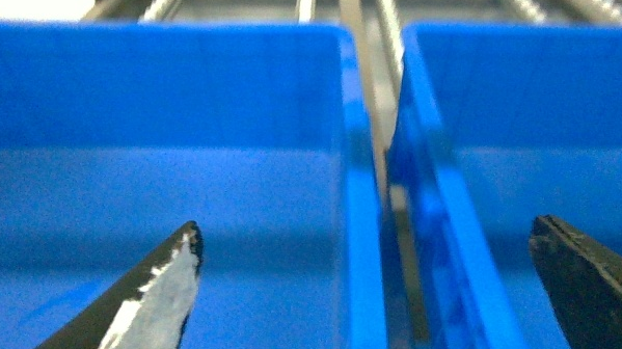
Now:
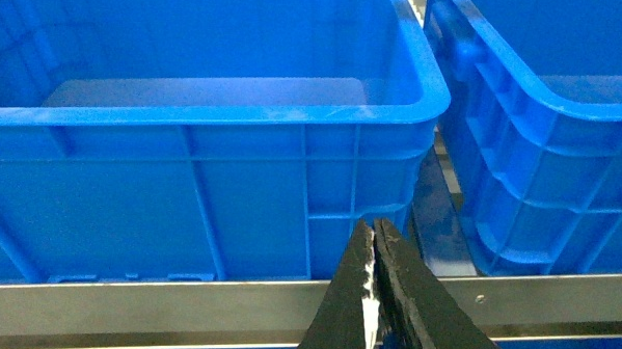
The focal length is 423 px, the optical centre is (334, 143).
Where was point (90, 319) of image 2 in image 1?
out of view
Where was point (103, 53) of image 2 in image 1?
[37, 122]
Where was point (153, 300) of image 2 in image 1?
out of view
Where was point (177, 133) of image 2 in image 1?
out of view
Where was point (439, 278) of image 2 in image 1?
out of view
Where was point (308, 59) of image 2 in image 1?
[270, 132]
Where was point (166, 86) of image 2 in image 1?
[110, 159]
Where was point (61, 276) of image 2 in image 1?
out of view
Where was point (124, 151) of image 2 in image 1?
out of view
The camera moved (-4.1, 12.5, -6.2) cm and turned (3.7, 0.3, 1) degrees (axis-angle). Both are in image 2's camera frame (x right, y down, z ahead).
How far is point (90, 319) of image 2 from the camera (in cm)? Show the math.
Match in image 1: out of view, so can't triangulate
Depth by eye ≈ 31.6 cm
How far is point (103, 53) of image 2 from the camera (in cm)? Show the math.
Match in image 1: (37, 122)
Lens distortion: small
With the camera's turn undone = (37, 122) rotated by (-3.7, -0.3, -1) degrees = (34, 155)
Disparity in y = 155 − 53 = 102 px
Pixels from centre = 155 − 143 = 12 px
Depth = (focal length × move down − pixels from centre × move ahead) ÷ disparity = (423 × 12.5 − 12 × (-6.2)) ÷ 102 = (5287.5 − (-74.4)) ÷ 102 = 5361.9 ÷ 102 = 52.6 cm
